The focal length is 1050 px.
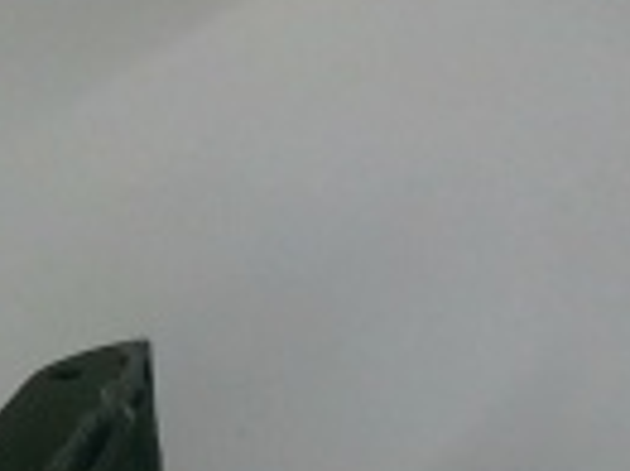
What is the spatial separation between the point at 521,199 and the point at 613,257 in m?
0.023

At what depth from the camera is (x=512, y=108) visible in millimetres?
242

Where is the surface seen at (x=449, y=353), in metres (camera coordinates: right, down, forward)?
(0.026, 0.023, 0.199)

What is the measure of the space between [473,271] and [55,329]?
0.082 metres

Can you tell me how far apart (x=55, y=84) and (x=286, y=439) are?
0.098 m

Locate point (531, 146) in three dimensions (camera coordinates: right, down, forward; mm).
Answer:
(49, -20, 235)

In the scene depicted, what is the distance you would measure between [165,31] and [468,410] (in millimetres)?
114

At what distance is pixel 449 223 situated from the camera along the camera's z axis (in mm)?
219

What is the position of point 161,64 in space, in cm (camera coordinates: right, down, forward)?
(-3.3, -3.7, 23.9)

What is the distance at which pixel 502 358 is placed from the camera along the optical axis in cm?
19.9

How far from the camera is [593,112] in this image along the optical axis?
244 mm

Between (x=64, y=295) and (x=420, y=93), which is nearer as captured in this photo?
(x=64, y=295)

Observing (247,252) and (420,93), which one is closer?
(247,252)

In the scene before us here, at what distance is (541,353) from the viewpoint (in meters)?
0.200

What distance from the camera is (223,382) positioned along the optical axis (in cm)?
19.0

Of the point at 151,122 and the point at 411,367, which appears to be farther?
the point at 151,122

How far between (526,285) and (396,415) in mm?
42

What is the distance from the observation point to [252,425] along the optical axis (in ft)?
0.606

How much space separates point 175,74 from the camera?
238mm

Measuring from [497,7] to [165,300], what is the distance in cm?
12.0

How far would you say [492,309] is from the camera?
20.6 centimetres
